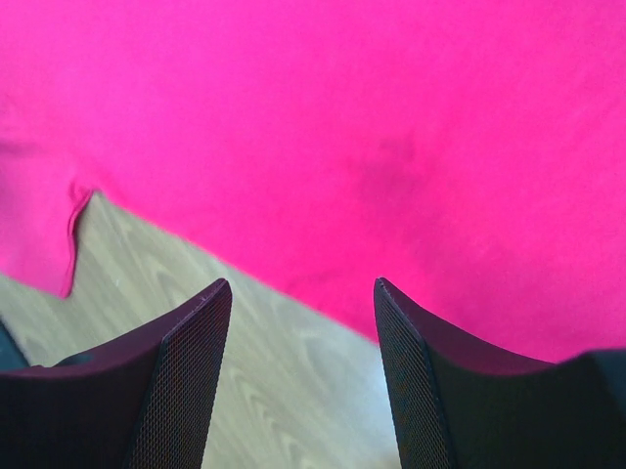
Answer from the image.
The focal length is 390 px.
The estimated depth of point column 163, row 444 from the camera is 8.4 cm.
In this image, the depth of point column 153, row 446 is roughly 7.9 cm.
From the look of it, point column 300, row 257 is 27.5 cm from the camera.
In this image, the depth of point column 425, row 415 is roughly 7.9 cm.
Of point column 296, row 408 and point column 475, row 228, the more remote from the camera is point column 296, row 408.
In camera coordinates, point column 559, row 137 has a depth of 21.7 cm.
